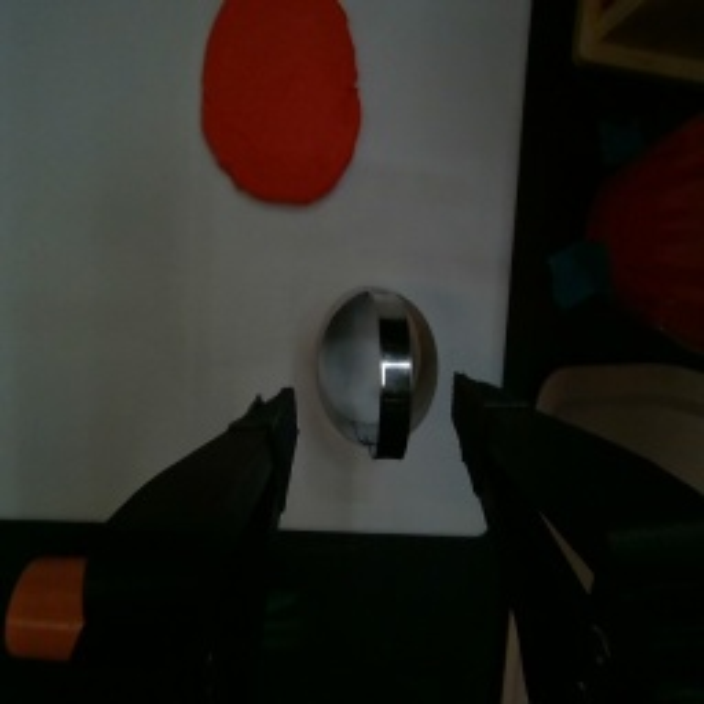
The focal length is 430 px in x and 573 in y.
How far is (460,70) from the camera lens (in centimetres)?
22.1

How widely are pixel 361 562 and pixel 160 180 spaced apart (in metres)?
0.185

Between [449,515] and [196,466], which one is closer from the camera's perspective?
[196,466]

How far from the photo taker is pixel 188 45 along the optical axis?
205 millimetres

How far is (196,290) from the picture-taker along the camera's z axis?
0.714ft

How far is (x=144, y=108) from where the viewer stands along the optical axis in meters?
0.206

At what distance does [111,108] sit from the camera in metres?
0.204

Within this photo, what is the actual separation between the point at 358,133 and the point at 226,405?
125mm

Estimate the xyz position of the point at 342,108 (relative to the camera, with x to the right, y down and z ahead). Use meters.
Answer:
(-0.005, -0.091, 0.214)

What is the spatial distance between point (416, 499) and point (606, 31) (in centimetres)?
21.1

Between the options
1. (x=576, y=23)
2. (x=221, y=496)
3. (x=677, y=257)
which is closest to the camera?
(x=221, y=496)

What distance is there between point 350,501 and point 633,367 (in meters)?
0.172

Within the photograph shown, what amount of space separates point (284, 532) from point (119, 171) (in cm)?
16.2

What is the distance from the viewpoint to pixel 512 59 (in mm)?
223

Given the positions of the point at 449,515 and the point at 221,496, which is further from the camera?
the point at 449,515

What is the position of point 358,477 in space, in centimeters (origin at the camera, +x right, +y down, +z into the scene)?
(0.4, 5.2, 23.7)

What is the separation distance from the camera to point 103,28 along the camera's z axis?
200 millimetres

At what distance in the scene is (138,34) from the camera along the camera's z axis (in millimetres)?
202

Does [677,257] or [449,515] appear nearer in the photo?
[677,257]

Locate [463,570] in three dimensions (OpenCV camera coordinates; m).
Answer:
(0.065, 0.095, 0.250)

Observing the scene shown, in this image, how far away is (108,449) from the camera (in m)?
0.220

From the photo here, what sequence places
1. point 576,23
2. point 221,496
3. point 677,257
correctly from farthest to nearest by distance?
point 576,23 > point 677,257 > point 221,496

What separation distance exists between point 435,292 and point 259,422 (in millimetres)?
141
